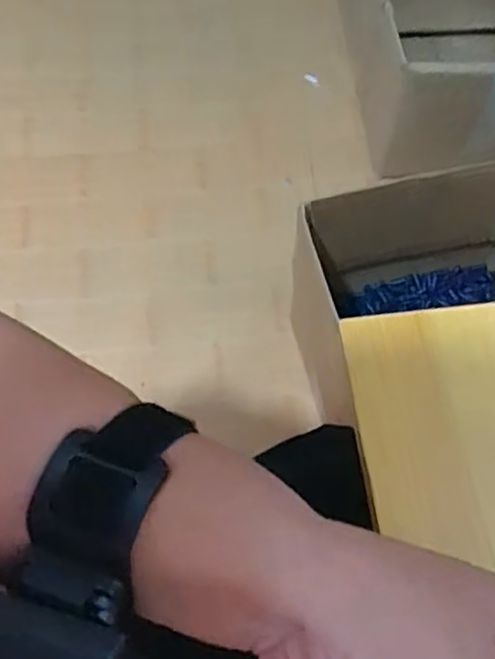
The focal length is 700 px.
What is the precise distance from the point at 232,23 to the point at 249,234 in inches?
19.15

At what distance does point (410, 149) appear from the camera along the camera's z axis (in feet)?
3.130

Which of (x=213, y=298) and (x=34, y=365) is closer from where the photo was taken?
(x=34, y=365)

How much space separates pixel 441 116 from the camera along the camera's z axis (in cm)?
90.3

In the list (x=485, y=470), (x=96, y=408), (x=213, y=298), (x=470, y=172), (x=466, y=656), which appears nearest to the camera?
(x=466, y=656)

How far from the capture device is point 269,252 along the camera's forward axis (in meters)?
1.062

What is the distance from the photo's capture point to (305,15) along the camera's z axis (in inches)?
49.94

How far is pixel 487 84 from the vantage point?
0.851m

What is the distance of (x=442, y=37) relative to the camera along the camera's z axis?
1098 millimetres

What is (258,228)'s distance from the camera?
3.610 feet

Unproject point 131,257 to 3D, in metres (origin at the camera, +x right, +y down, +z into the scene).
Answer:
(-0.171, -0.107, 1.067)

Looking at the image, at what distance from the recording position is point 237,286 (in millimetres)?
1046

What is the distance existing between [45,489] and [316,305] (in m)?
0.577

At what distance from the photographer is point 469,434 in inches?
13.02

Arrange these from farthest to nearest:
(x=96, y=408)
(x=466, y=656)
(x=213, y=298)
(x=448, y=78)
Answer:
(x=213, y=298)
(x=448, y=78)
(x=96, y=408)
(x=466, y=656)

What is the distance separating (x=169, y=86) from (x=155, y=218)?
34.6 cm

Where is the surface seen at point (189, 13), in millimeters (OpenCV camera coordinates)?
(-107, -592, 1328)

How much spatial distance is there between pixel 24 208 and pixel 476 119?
0.637 meters

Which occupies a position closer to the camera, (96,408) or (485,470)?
(96,408)

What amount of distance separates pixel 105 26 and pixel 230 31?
0.747 feet

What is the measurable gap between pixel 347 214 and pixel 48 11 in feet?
2.699

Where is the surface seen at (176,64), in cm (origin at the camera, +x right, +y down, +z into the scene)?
(-13.1, -49.8, 133.9)

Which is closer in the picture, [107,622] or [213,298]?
[107,622]
